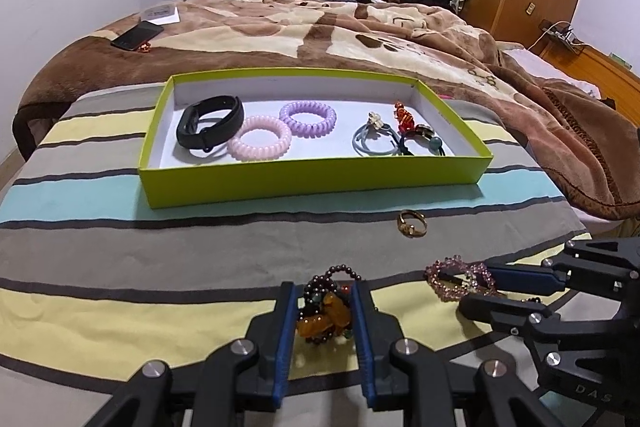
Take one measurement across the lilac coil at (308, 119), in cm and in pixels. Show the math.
Real size ≈ 5.1 cm
Edge pixels: (279, 119), (336, 119)
Size in the image = 336 − 279 = 57 px
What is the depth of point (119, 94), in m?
0.264
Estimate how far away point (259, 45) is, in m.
0.589
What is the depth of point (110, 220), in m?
0.157
